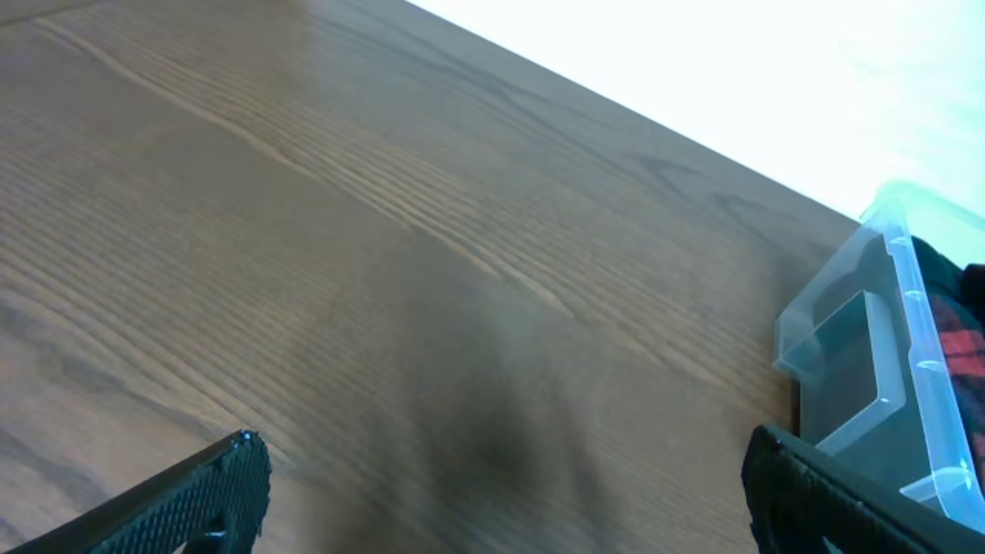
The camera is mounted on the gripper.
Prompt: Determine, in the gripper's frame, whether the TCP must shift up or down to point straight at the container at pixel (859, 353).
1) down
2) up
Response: 1

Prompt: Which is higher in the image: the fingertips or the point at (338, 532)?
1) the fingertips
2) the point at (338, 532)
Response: 1

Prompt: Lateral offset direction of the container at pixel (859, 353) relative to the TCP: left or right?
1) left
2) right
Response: 2

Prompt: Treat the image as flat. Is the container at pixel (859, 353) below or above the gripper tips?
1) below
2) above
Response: 2

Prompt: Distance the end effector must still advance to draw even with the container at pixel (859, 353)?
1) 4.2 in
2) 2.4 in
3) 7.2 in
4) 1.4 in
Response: 3

